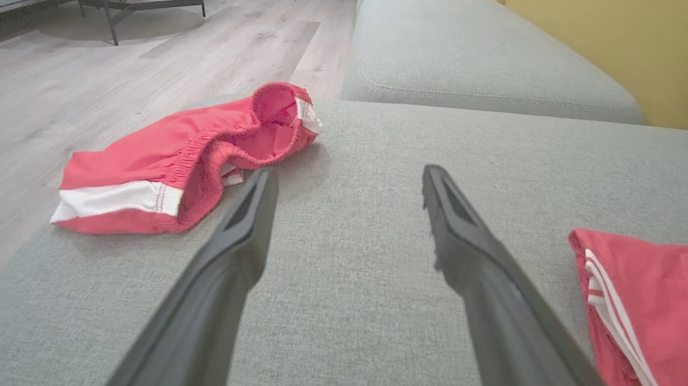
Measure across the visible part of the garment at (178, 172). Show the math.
Actual size ≈ 23.8 cm
Endpoints: (50, 222), (317, 118)
Size in pixels = √((317 − 50)² + (222 − 118)²) = 287 px
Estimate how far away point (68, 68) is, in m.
1.534
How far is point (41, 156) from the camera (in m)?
1.008
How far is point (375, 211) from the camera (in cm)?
30.6
